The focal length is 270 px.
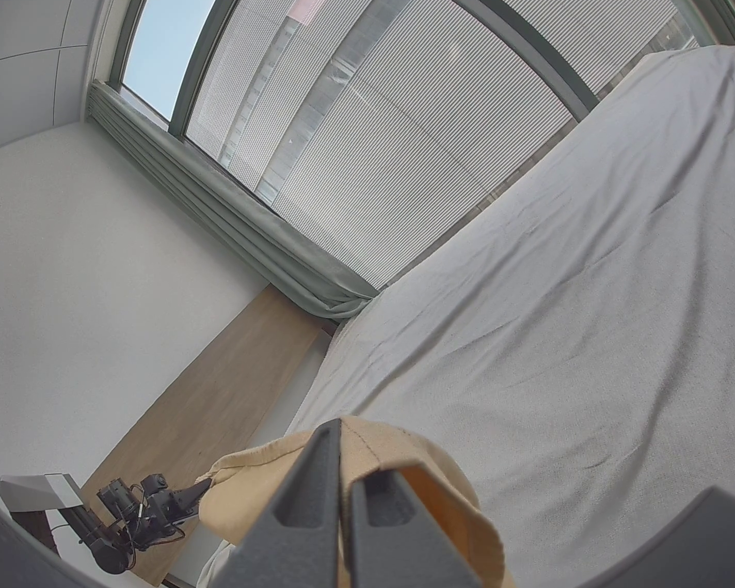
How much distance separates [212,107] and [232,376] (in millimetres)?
1475

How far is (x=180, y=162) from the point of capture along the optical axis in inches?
46.30

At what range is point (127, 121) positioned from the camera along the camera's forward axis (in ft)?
3.538

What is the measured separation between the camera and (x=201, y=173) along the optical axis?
3.926 ft

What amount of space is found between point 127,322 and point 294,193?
104.5 cm

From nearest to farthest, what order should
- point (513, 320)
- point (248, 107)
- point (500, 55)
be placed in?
point (513, 320), point (500, 55), point (248, 107)

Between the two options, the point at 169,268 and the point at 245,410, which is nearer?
the point at 245,410

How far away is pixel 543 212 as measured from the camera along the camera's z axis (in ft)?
2.026

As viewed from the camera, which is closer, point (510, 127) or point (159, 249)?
point (510, 127)

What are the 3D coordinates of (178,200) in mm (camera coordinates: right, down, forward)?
(-1139, -564, 1330)

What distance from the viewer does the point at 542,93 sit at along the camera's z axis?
811 mm

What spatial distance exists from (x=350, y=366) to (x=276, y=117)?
1237 mm

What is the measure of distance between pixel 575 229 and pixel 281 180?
4.389 ft

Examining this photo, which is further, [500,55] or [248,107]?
[248,107]

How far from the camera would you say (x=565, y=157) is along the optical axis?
26.86 inches

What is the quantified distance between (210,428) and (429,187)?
1.375 meters

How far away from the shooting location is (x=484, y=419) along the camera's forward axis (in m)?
0.377

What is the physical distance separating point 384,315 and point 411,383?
50.2 cm

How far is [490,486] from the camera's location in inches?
11.34

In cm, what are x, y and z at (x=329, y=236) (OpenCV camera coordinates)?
(-20.9, -31.8, 143.6)

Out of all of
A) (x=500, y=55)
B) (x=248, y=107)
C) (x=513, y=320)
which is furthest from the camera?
(x=248, y=107)

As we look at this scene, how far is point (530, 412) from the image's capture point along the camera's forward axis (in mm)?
322

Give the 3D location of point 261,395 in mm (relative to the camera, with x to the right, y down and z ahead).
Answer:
(-458, 451, 1079)
